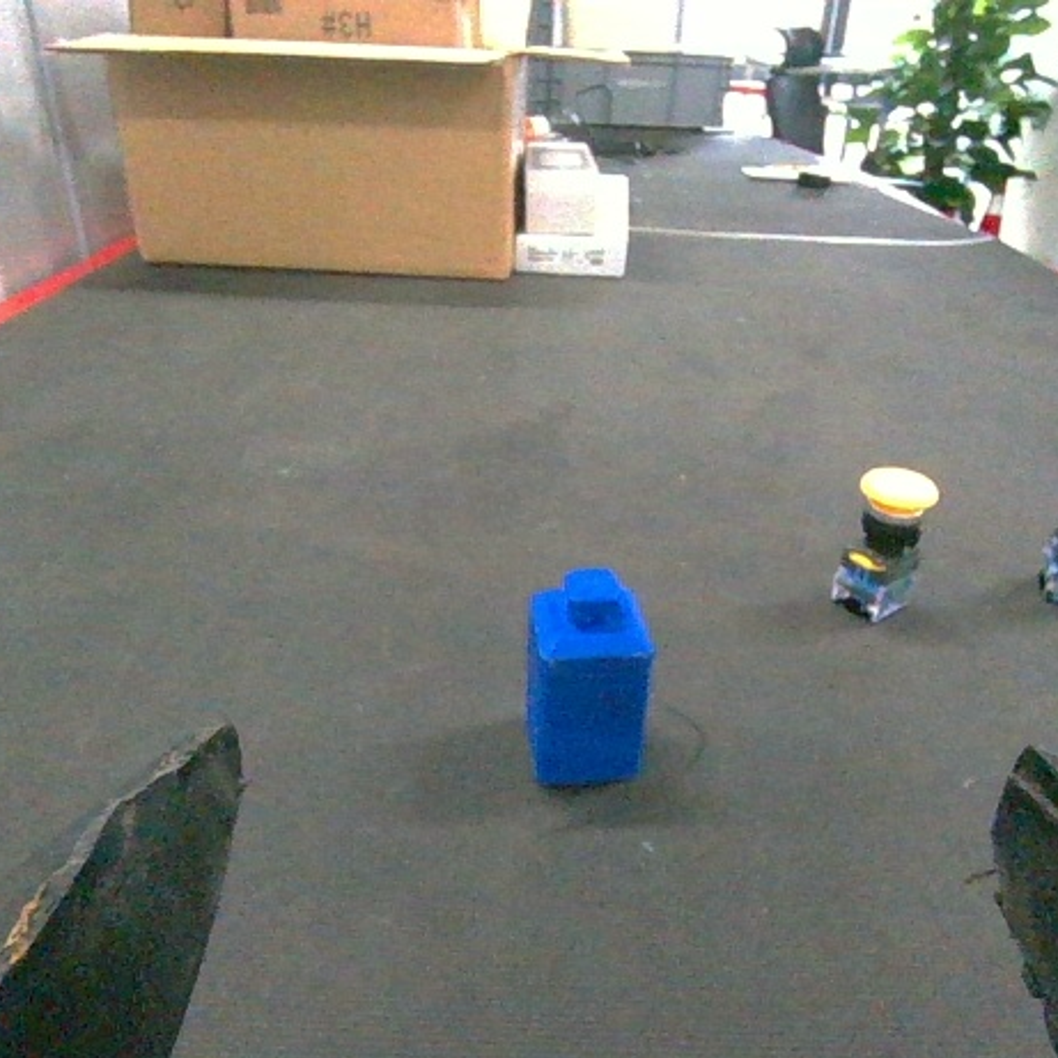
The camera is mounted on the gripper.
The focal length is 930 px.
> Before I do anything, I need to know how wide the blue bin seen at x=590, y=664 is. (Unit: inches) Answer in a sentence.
The blue bin seen at x=590, y=664 measures 1.9 inches across.
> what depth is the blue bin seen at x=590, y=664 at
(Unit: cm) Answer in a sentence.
The camera is separated from the blue bin seen at x=590, y=664 by 36.8 centimeters.
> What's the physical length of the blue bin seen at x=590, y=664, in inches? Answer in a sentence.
Taking its longest dimension, the blue bin seen at x=590, y=664 measures about 3.8 inches.
